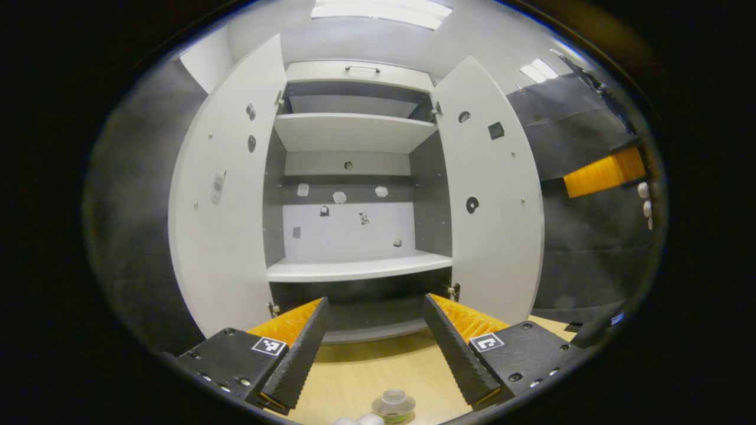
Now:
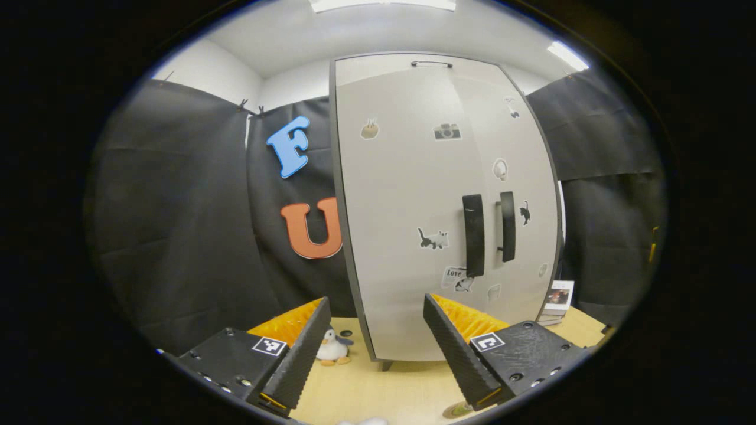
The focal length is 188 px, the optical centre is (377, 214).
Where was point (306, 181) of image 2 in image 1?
hidden
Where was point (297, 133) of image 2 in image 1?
hidden
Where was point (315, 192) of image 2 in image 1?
hidden
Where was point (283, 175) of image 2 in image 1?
hidden
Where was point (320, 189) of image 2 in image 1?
hidden
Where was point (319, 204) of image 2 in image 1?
hidden
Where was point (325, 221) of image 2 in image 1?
hidden
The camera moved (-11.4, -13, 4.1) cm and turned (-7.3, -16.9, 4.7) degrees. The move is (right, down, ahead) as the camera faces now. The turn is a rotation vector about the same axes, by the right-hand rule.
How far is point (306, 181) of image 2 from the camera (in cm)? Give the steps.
Match in image 1: hidden, so can't triangulate
Estimated depth: about 86.1 cm
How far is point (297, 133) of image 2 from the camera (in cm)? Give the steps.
Match in image 1: hidden, so can't triangulate
Estimated depth: about 82.0 cm
